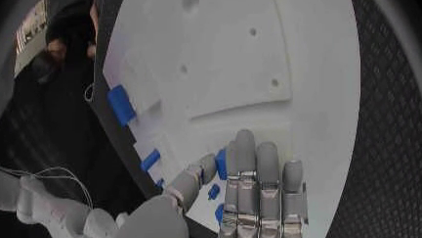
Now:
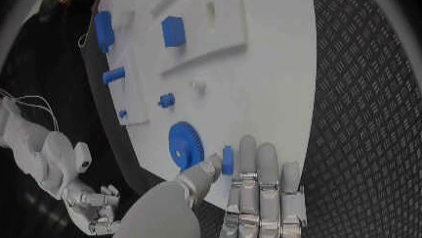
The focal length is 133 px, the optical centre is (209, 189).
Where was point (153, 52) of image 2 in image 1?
[193, 149]
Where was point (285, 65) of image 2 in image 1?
[318, 198]
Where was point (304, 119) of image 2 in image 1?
[325, 225]
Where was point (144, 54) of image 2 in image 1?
[180, 144]
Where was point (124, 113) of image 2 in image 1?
[161, 180]
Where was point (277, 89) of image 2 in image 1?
[310, 210]
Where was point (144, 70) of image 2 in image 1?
[181, 156]
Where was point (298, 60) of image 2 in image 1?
[328, 197]
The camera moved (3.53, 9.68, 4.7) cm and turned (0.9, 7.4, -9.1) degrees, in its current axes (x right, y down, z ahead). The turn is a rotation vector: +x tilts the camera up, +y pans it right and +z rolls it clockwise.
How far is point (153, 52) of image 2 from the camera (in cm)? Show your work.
Match in image 1: (193, 149)
Lens distortion: too large to triangulate
Estimated depth ≈ 12.9 cm
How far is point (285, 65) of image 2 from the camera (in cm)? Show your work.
Match in image 1: (318, 198)
Lens distortion: too large to triangulate
Estimated depth ≈ 7.1 cm
